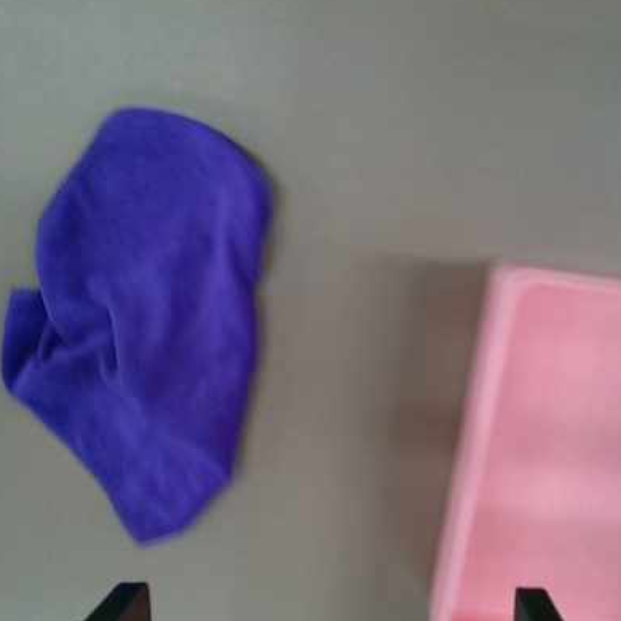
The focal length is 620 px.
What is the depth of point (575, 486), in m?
0.479
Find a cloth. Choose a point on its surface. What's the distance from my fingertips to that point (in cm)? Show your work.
Where the fingertips would meet: pixel (338, 599), depth ≈ 16.4 cm
Cloth: pixel (128, 355), depth ≈ 43.2 cm
Forward = object depth - fingertip depth = 43.2 - 16.4 = 26.8 cm
Right of the fingertips ≈ -16.5 cm
Down from the fingertips ≈ -7.3 cm
Total distance = √(forward² + right² + down²) = √(26.8² + (-16.5)² + (-7.3)²) = 32.3 cm
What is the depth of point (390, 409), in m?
0.464
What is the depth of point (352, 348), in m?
0.450
